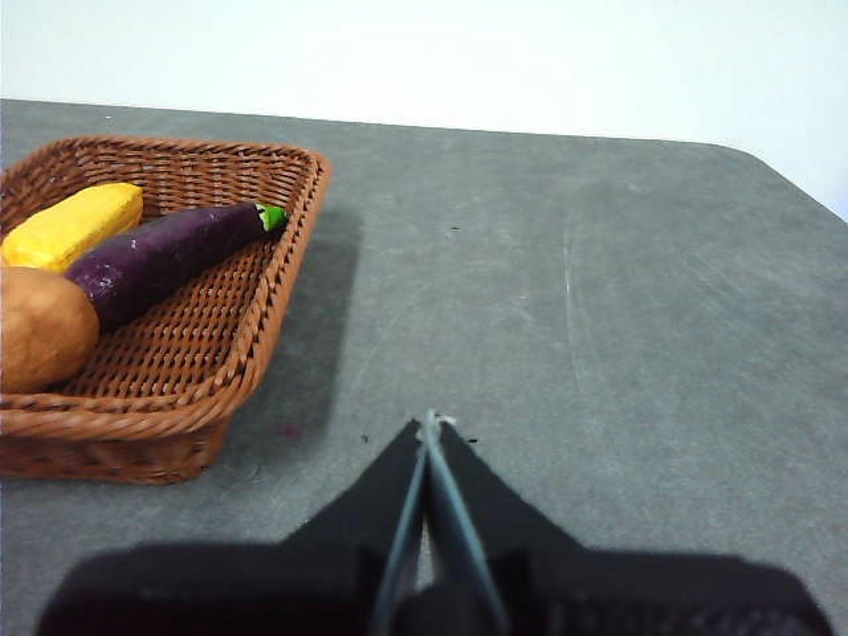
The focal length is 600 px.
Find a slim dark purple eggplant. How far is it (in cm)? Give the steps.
Location: (139, 265)
Edges: (159, 219), (194, 276)
Size in pixels = sqrt((194 - 159)**2 + (276 - 219)**2) = 67 px
Real size ~ 3.7 cm
Distance from the camera = focal length * real size / size in pixels = 600 * 3.7 / 67 = 33.1 cm
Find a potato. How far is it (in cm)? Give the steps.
Location: (48, 318)
Edges: (49, 272), (49, 383)
Size in pixels = 383 - 272 = 111 px
Real size ~ 4.9 cm
Distance from the camera = focal length * real size / size in pixels = 600 * 4.9 / 111 = 26.5 cm
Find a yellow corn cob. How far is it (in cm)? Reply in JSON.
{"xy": [54, 237], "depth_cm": 31.7}
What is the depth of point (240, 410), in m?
0.295
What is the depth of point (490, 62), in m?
0.670
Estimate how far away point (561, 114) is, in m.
0.704
